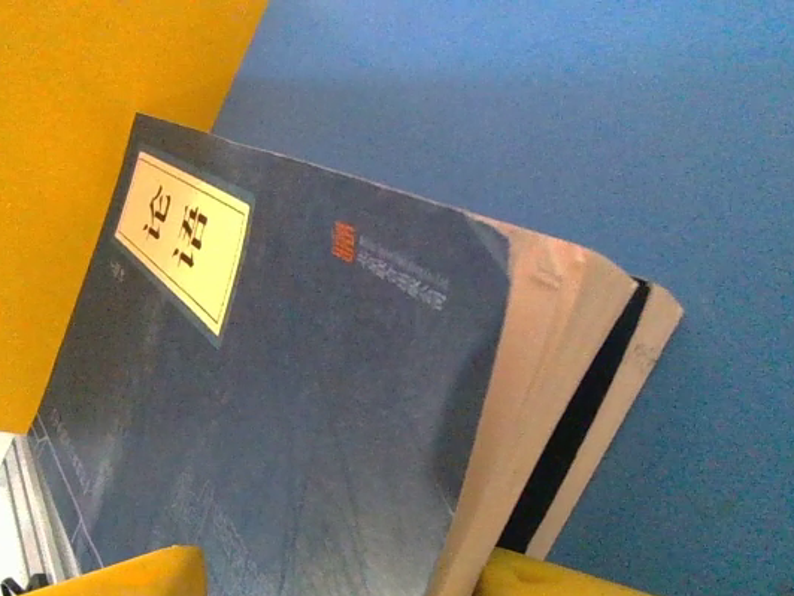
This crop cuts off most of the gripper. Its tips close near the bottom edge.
In which direction and by how much should the end effector translate sideways to align with the yellow label at 182,224?
[a] right: 41 millimeters
[b] left: 41 millimeters
Answer: [b]
Does the hand's line of travel pass the cover at 269,384 at a distance of 10 millimeters or less?
[a] Yes
[b] No
Answer: [b]
How far forward of the tool tip is the yellow label at 182,224, along the tool axis?
[a] 185 millimeters
[b] 40 millimeters
[c] 87 millimeters
Answer: [c]
Looking down the gripper's axis, how far ahead of the tips is the cover at 269,384?
[a] 124 millimeters
[b] 28 millimeters
[c] 260 millimeters
[d] 60 millimeters
Answer: [b]
